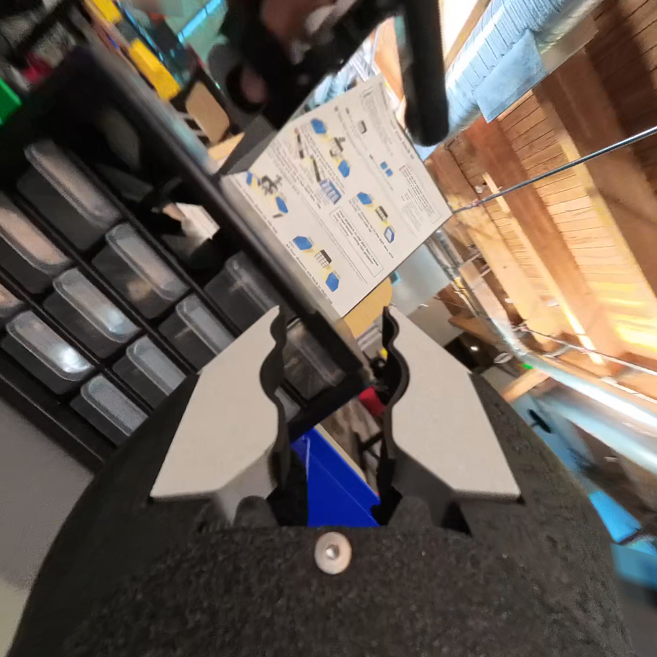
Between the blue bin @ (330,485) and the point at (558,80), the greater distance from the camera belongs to the point at (558,80).
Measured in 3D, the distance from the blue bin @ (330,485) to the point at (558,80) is 347 centimetres.
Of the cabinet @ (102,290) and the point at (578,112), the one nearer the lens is the cabinet @ (102,290).
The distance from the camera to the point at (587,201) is 324 centimetres.
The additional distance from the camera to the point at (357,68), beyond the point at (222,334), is 424 centimetres.
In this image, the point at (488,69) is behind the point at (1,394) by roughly 196 centimetres.
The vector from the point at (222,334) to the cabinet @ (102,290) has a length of 8 centimetres.
